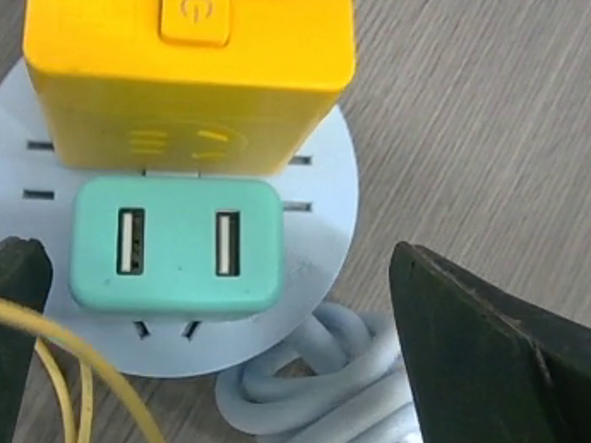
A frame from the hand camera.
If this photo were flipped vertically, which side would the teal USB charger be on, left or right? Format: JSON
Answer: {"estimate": "left"}
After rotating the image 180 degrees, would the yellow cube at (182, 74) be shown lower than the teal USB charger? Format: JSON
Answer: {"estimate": "yes"}
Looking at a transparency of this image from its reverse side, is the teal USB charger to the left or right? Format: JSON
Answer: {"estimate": "right"}
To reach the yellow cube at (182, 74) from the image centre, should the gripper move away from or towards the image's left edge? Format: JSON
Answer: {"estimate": "towards"}
